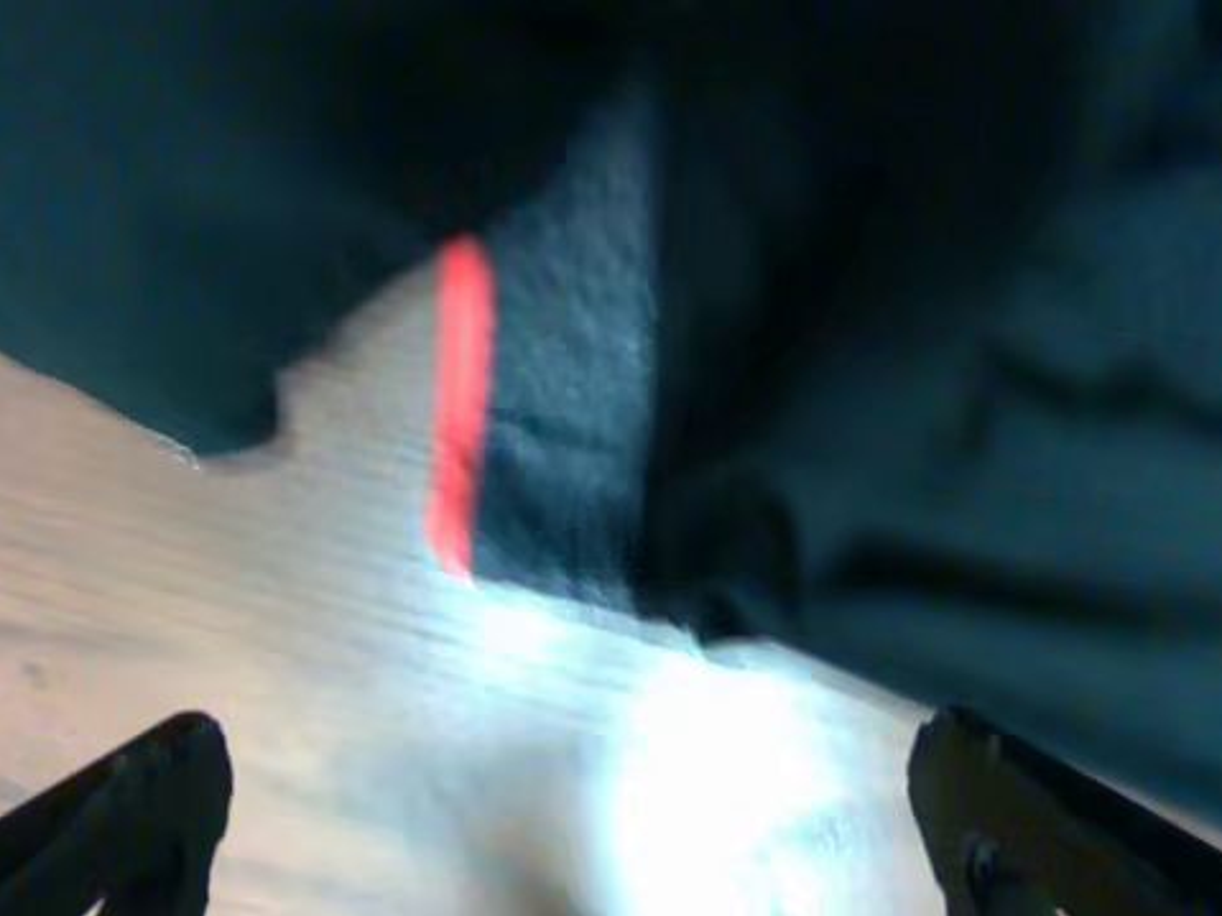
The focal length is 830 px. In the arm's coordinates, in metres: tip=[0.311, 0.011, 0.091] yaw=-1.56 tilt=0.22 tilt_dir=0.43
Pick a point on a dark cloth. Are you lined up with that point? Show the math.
Dark cloth: pixel (1001, 266)
Spot straight below the gripper: (605, 504)
Error right in the picture ≈ 0.077 m
Error up in the picture ≈ 0.053 m
Picture right, in the arm's axes = (cos(yaw), sin(yaw)) = (cos(-1.56), sin(-1.56)) = (0.011, -1.000)
Picture up, in the arm's axes = (-sin(yaw), cos(yaw)) = (1.000, 0.011)
Move = error right · picture right + error up · picture up = 0.077 · (0.011, -1.000) + 0.053 · (1.000, 0.011) = (0.054, -0.076) m
New position = tip + move = (0.311, 0.011) + (0.054, -0.076) = (0.365, -0.065) m
Distance to move = √(0.054² + (-0.076)²) = 0.093 m
Lined up (within 0.02 m)? 0.093 ≥ 0.02, so no
